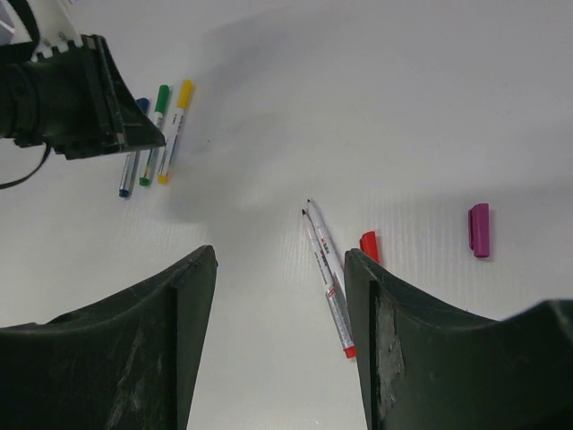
In the image, the yellow cap @ (x=188, y=85) is, relative to the red cap @ (x=369, y=236), on the left.
Pushing the yellow cap @ (x=188, y=85) to the red cap @ (x=369, y=236) moves it, in depth from the camera, closer
The vertical direction in the picture that takes the red cap @ (x=369, y=236) to the yellow cap @ (x=188, y=85) is up.
